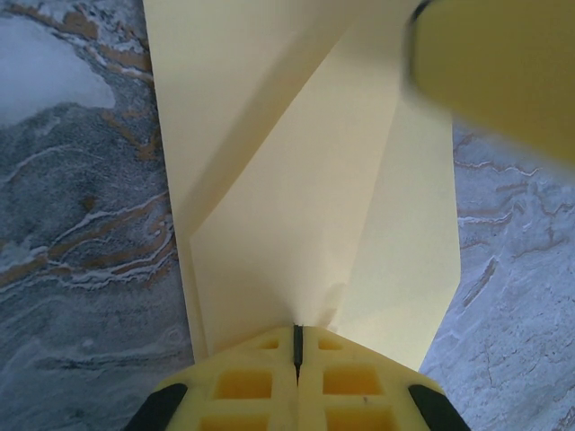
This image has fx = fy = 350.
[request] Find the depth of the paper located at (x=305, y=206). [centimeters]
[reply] 9.3 centimeters from the camera.
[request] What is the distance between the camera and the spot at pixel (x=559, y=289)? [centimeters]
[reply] Around 16.8 centimeters.
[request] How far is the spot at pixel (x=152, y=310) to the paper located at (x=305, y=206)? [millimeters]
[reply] That's roughly 44 millimeters.
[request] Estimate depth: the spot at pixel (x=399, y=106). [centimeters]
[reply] Maybe 10.5 centimeters.
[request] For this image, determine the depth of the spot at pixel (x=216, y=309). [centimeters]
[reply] Roughly 8.3 centimeters from the viewpoint.
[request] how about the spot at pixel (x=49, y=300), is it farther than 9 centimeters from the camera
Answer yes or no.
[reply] No
